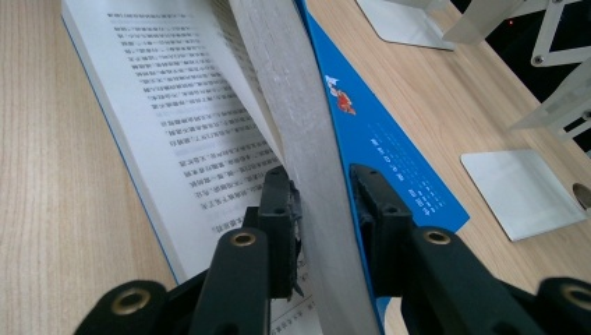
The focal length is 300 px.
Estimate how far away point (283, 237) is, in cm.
7.7
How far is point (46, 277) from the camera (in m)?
0.12
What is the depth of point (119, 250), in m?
0.14
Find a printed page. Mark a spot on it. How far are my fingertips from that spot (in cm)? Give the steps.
Where the fingertips would meet: pixel (318, 190), depth ~ 11.2 cm
Printed page: pixel (200, 157), depth ~ 16.6 cm
Ahead = object depth - fingertip depth = 16.6 - 11.2 = 5.4 cm
Right of the fingertips ~ -6.1 cm
Down from the fingertips ~ -1.4 cm
Distance = sqrt(ahead**2 + right**2 + down**2) = sqrt(5.4**2 + (-6.1)**2 + (-1.4)**2) = 8.3 cm
